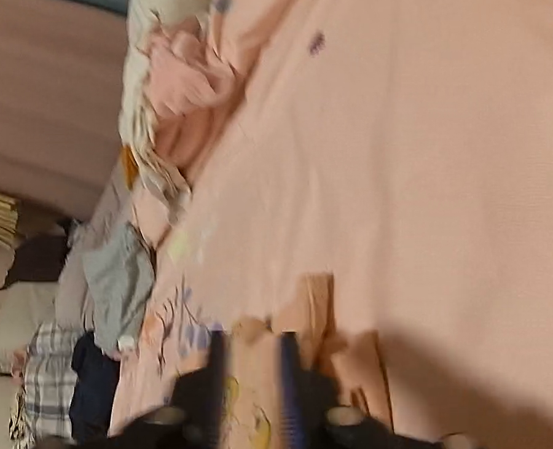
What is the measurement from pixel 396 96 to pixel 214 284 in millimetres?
255

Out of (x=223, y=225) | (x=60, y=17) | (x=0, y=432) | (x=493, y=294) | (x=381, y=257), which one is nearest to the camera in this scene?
(x=493, y=294)

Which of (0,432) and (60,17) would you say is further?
(60,17)

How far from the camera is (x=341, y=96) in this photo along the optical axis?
9.56 inches

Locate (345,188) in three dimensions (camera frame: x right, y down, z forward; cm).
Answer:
(3.9, -2.1, 21.2)

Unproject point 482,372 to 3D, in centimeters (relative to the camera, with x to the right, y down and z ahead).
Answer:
(6.8, 4.7, 10.4)

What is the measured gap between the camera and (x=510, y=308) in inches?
4.05

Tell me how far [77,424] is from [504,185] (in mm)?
1000

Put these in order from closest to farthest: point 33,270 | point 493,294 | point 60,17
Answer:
point 493,294, point 60,17, point 33,270

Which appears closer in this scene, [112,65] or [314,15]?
[314,15]

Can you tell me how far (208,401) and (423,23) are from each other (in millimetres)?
209

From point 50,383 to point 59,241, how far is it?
2.439 ft

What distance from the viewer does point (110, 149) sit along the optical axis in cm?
146.4

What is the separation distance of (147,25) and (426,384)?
0.568 meters

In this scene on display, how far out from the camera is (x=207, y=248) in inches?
16.74

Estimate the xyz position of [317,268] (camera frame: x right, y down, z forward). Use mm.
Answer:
(24, 25, 214)

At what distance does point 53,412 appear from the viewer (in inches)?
32.36

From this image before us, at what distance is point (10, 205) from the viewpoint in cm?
137.1

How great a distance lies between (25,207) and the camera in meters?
1.572

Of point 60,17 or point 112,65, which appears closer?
point 60,17

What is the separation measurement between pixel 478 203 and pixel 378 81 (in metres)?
0.112

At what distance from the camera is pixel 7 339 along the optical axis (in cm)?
114.6

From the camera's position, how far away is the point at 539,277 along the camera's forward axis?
0.316 feet
